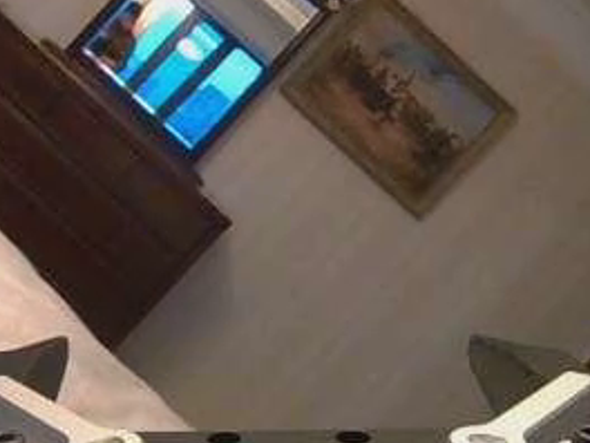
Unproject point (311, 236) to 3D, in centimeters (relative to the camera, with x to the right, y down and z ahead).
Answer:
(6.1, 5.4, 367.3)

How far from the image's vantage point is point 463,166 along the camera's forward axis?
3712 mm

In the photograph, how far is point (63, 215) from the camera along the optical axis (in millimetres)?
3051

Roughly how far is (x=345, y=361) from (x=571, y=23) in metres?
1.681

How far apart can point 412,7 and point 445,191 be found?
0.767m

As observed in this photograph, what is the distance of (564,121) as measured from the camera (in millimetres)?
3744

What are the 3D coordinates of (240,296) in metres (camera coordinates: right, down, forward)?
(-0.232, 0.302, 3.665)

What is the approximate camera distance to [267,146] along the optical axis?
3608 mm

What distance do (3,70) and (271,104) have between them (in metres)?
1.103

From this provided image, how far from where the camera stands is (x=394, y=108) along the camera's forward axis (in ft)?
11.960

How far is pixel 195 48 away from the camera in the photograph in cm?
350.0

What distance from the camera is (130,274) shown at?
3.107 m

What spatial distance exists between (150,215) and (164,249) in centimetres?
12.8

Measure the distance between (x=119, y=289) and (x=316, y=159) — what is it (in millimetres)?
1010

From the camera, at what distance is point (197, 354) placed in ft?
12.042

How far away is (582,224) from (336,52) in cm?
126.0

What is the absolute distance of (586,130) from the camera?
3.761 meters

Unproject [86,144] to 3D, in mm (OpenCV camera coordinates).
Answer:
(-734, -271, 3035)
